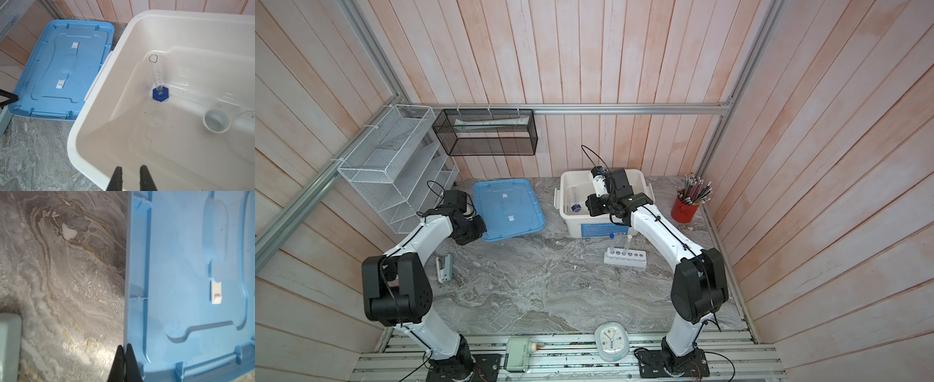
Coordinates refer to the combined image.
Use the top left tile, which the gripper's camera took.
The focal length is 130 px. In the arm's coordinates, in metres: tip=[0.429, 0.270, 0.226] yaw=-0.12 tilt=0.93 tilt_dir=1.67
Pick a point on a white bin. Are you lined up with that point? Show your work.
White bin: pixel (95, 126)
Spot straight below the gripper: (156, 166)
Gap right in the picture ≈ -0.071 m
Gap up in the picture ≈ 0.053 m
Picture right, in the arm's axes = (cos(yaw), sin(yaw)) = (cos(-0.12), sin(-0.12)) = (0.993, -0.120)
Picture up, in the arm's axes = (-sin(yaw), cos(yaw)) = (0.120, 0.993)
Move = gap right * picture right + gap up * picture up = -0.071 * (0.993, -0.120) + 0.053 * (0.120, 0.993) = (-0.064, 0.061) m
Target = tip + move = (0.429, 0.270) + (-0.064, 0.061) = (0.365, 0.331) m
Length of the move = sqrt((-0.064)^2 + 0.061^2) = 0.088 m
Lined up (within 0.02 m)? 0.088 >= 0.02, so no
